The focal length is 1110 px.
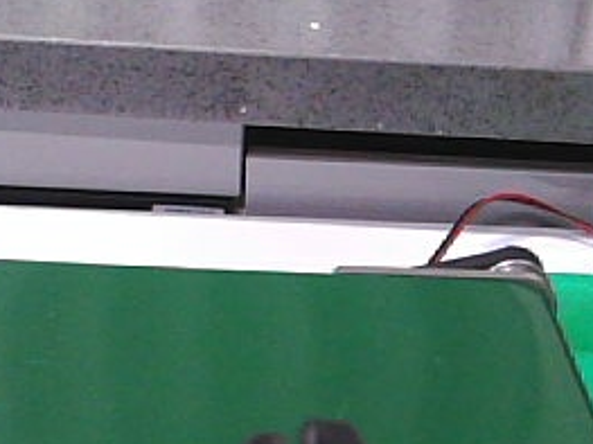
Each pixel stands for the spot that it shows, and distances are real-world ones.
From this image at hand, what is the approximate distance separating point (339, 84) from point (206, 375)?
23.9 cm

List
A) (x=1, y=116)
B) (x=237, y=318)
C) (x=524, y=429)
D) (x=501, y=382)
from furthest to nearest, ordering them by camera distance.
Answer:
(x=1, y=116), (x=237, y=318), (x=501, y=382), (x=524, y=429)

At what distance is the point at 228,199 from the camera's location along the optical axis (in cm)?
59.6

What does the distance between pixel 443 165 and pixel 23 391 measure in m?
0.309

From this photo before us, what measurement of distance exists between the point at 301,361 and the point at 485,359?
0.194 feet

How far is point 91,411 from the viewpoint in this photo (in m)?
0.318

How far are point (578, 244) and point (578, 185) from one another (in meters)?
0.032

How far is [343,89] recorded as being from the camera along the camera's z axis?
1.781 feet

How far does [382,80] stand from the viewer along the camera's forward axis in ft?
1.773

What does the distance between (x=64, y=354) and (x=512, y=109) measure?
286mm

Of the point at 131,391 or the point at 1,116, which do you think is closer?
the point at 131,391

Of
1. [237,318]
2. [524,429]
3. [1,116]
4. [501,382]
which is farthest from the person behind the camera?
[1,116]

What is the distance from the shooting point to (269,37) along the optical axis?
56.3 cm

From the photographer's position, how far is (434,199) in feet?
1.934

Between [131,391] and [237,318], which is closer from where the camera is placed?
[131,391]

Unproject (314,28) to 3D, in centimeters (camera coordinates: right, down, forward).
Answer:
(0.9, -10.1, 58.0)

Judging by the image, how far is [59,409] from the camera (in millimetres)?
319

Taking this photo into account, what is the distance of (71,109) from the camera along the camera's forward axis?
54.9 centimetres

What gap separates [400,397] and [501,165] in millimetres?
272

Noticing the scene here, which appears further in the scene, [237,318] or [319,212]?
[319,212]

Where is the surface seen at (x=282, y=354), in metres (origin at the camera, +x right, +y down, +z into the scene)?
(-0.004, 0.042, 0.349)

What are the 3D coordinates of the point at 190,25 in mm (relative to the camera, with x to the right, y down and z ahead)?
(-55, -101, 572)

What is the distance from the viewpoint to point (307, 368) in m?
0.343
